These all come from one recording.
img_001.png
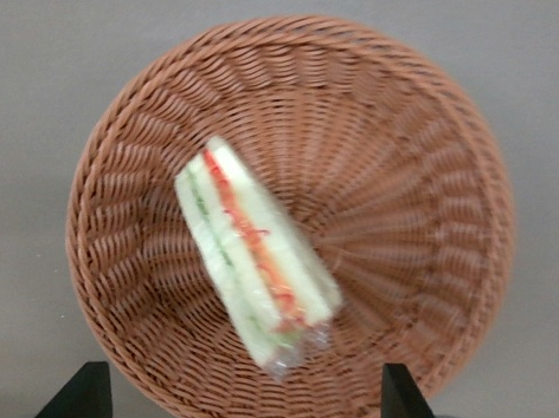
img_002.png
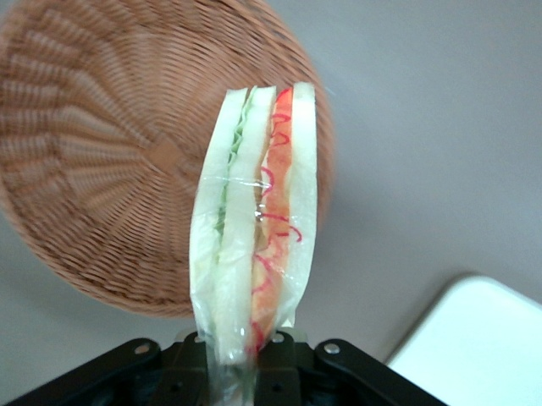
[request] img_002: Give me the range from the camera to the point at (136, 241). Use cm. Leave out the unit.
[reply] 33.3
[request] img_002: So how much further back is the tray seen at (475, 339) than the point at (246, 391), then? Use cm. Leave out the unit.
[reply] 24.9
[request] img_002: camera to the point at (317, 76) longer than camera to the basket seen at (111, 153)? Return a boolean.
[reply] False
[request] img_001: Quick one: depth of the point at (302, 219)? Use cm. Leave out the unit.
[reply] 33.7
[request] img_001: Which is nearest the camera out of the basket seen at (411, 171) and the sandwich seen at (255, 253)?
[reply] sandwich
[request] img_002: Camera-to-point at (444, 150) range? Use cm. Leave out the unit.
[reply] 30.4
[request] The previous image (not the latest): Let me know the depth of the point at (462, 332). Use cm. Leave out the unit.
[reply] 31.4
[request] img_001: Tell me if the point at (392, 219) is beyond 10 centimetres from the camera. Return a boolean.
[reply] True
